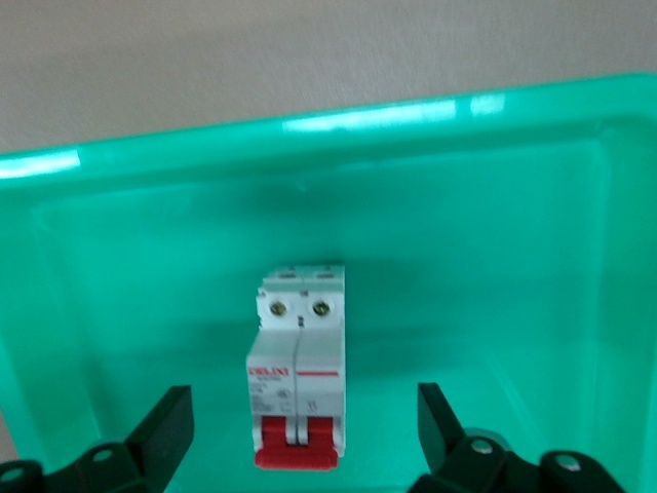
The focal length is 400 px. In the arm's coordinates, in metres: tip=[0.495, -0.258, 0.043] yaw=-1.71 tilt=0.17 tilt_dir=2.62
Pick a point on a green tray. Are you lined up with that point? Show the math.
Green tray: pixel (487, 218)
Going straight down, the gripper lands at: (304, 392)
Gap right in the picture ≈ 0.085 m
Gap up in the picture ≈ 0.062 m
Picture right, in the arm's axes = (cos(yaw), sin(yaw)) = (cos(-1.71), sin(-1.71)) = (-0.139, -0.990)
Picture up, in the arm's axes = (-sin(yaw), cos(yaw)) = (0.990, -0.139)
Move = gap right × picture right + gap up × picture up = 0.085 × (-0.139, -0.990) + 0.062 × (0.990, -0.139) = (0.050, -0.093) m
New position = tip + move = (0.495, -0.258) + (0.050, -0.093) = (0.545, -0.351) m
Distance to move = √(0.050² + (-0.093)²) = 0.106 m
Lined up (within 0.02 m)? 0.106 ≥ 0.02, so no
